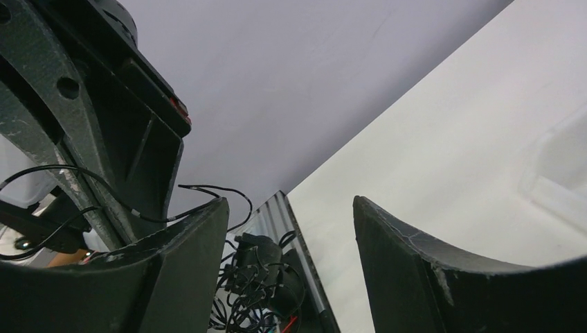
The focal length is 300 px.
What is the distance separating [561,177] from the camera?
1.106 ft

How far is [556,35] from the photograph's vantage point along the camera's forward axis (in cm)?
50.3

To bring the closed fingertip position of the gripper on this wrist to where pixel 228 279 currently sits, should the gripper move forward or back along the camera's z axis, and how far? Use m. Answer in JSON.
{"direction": "forward", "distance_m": 0.251}

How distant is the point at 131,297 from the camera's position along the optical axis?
6.0 centimetres

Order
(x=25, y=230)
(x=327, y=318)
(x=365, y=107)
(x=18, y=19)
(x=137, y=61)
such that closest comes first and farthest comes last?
(x=18, y=19) < (x=137, y=61) < (x=25, y=230) < (x=327, y=318) < (x=365, y=107)

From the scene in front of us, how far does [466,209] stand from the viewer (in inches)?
15.96

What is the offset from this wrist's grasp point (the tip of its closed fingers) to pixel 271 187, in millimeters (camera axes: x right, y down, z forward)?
(-52, 34, 614)

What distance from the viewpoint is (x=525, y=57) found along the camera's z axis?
517 mm

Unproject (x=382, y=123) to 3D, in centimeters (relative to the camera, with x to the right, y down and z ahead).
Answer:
(20.0, -9.8, 66.1)

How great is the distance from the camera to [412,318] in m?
0.076

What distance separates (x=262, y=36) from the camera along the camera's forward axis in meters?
0.602

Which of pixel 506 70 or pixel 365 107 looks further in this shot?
pixel 365 107

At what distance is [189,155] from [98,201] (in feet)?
1.903

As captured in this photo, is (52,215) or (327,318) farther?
(327,318)

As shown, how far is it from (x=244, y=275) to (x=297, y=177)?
15.71 inches

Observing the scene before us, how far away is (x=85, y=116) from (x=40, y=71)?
2.4cm

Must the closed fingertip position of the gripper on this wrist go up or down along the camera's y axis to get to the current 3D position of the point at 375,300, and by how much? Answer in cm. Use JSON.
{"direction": "down", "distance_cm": 3.2}

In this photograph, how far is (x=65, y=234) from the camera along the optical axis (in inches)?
14.35

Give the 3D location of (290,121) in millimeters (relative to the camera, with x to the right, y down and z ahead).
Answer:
(-4, -108, 697)

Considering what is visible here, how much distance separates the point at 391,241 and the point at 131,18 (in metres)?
0.244

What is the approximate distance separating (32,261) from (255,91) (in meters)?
0.468

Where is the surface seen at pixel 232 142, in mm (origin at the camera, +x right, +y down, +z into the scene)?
(-137, -58, 689)

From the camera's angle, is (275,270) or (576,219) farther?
(275,270)

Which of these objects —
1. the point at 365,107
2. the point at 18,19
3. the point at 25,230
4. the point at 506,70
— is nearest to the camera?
the point at 18,19

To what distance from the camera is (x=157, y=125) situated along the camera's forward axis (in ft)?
0.535

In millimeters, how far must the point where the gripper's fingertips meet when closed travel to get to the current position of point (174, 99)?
93

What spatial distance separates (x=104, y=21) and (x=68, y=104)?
0.051 metres
